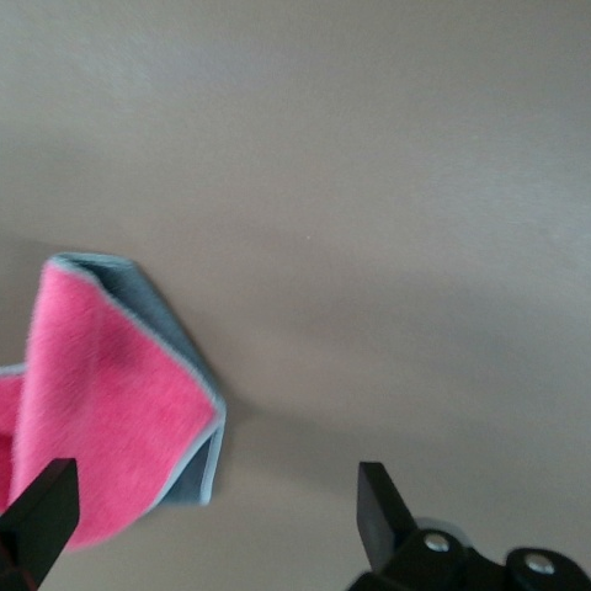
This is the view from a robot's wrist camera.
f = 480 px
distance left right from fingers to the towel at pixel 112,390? Left 6.2 cm.
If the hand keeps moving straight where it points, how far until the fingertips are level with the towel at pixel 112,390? Around 8.4 cm.
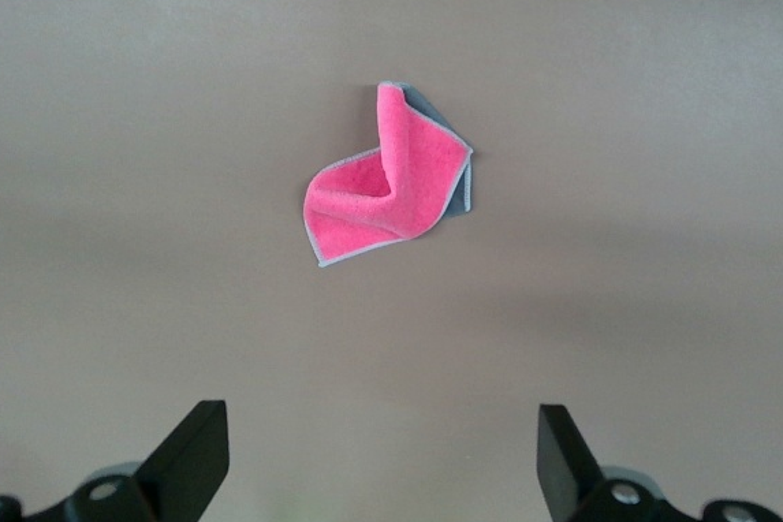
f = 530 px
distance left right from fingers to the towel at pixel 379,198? Left 3.0 cm.
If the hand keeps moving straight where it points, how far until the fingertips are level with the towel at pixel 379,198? Around 38.5 cm.
